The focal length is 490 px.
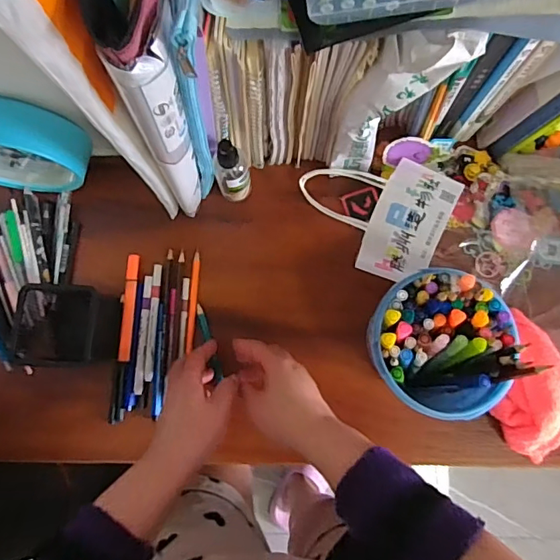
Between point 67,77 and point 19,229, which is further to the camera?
point 19,229

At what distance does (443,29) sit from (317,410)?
340 millimetres

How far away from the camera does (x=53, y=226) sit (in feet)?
1.970

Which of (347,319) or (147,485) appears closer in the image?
(147,485)

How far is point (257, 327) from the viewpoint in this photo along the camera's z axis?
0.586 m

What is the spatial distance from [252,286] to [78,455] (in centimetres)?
28.1

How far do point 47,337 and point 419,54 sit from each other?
514 millimetres

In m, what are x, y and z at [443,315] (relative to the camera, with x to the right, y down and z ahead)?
(0.150, 0.031, 0.461)

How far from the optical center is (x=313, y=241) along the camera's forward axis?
0.592 meters

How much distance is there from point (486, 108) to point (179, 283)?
400 mm

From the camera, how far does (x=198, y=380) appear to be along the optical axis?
49.1 cm

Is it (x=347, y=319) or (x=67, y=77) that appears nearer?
(x=67, y=77)

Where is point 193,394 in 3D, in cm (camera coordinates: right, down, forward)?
(-8.1, 10.4, 47.5)

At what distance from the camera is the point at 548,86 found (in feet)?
1.546

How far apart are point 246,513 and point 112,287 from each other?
38.8cm

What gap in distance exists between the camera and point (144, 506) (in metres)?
0.408

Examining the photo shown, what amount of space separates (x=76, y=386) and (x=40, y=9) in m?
0.472

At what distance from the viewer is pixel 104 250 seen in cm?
60.0

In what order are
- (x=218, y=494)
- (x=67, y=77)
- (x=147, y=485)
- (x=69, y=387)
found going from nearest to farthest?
(x=67, y=77), (x=147, y=485), (x=69, y=387), (x=218, y=494)

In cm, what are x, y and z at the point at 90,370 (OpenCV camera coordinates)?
(-22.9, 10.5, 61.6)

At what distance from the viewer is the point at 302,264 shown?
0.590m

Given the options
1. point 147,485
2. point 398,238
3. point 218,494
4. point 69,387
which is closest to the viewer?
point 147,485

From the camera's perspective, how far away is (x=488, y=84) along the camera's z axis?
47.8cm
